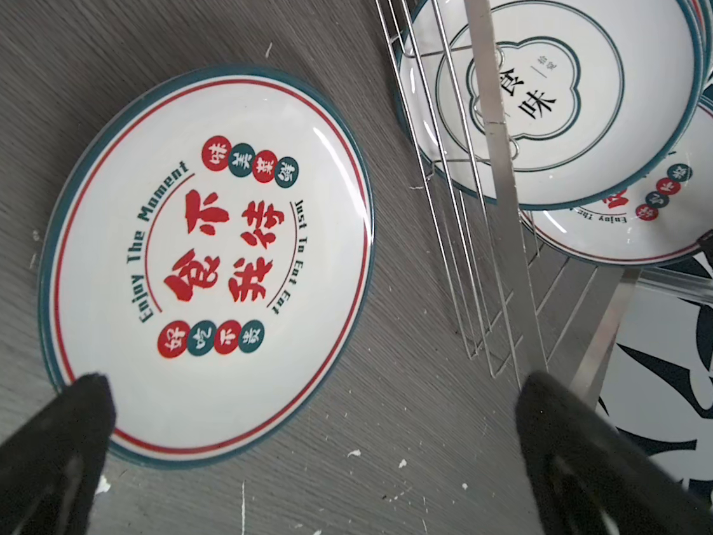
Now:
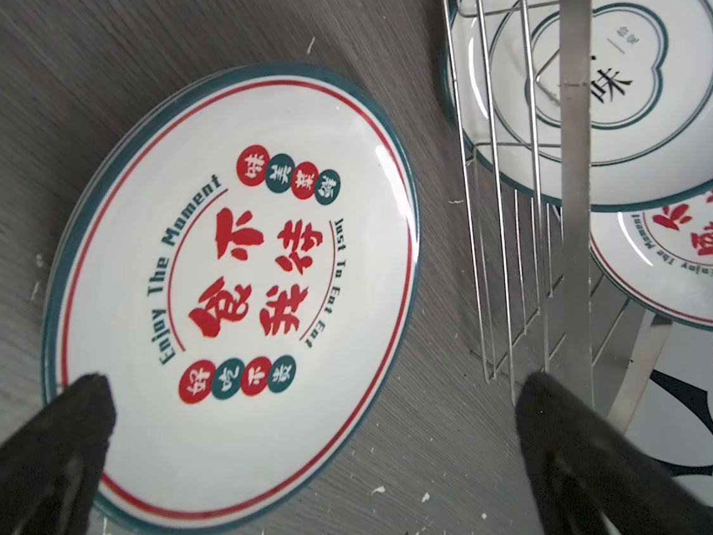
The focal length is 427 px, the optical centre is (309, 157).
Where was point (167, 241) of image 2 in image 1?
[142, 217]
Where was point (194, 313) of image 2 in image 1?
[168, 280]
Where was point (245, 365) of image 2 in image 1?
[217, 327]
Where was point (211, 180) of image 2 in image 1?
[179, 165]
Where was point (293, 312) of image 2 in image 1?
[259, 281]
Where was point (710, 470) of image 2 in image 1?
[693, 445]
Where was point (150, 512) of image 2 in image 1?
[133, 442]
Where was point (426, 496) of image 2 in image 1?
[403, 462]
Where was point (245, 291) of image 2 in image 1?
[214, 262]
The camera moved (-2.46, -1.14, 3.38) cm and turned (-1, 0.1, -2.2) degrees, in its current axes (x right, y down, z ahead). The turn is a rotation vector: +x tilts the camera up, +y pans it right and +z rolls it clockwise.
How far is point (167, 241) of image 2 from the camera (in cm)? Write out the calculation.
In image 1: (142, 217)
Lens distortion: small
With the camera's turn undone = (142, 217) rotated by (1, -0.1, 2.2) degrees = (139, 203)
Parallax in y = 203 - 241 = -38 px
Pixels from centre = 203 - 157 = 46 px
Depth = (focal length * move down - pixels from centre * move ahead) / parallax = (427 * (-1.14) - 46 * 3.38) / (-38) = (-486.78 - 155.48) / (-38) = -642.26 / (-38) = 16.9 cm
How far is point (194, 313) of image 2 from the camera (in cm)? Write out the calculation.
In image 1: (168, 280)
Lens distortion: small, but non-square pixels can throw off triangulation
Depth ~ 18.3 cm
